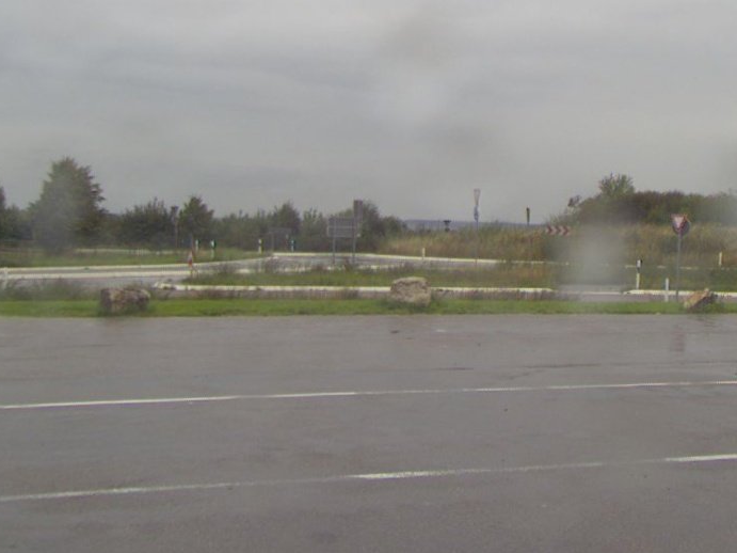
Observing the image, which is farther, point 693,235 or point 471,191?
point 693,235

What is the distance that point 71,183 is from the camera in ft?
202

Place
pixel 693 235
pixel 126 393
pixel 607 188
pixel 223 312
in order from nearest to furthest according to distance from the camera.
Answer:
pixel 126 393
pixel 223 312
pixel 693 235
pixel 607 188

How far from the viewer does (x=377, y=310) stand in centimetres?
1841

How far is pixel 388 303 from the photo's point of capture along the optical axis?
1939 centimetres

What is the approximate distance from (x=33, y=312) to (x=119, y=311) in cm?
155

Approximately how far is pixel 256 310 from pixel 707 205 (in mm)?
59282

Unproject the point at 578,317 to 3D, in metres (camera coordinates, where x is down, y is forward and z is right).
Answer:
(0.65, 17.36, 3.53)

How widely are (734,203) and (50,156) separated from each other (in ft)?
153

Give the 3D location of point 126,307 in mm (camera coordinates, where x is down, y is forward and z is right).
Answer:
(489, 18235, -4080)

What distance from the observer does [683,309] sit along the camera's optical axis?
68.5ft

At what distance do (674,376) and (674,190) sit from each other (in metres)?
66.1

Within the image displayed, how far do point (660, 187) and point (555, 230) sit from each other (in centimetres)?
1811

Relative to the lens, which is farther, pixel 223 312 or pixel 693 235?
pixel 693 235

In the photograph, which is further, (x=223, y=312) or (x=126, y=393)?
(x=223, y=312)

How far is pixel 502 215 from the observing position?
72.3 meters

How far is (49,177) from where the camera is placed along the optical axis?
2403 inches

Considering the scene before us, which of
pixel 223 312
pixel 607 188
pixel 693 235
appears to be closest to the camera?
pixel 223 312

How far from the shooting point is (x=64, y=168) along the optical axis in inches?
2402

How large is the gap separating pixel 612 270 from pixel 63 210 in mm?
31710

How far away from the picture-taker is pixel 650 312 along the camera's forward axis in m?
18.7

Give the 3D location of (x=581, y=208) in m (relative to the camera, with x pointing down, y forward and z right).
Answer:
(-4.92, 77.41, 16.01)

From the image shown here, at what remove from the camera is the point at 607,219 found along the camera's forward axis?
231 ft
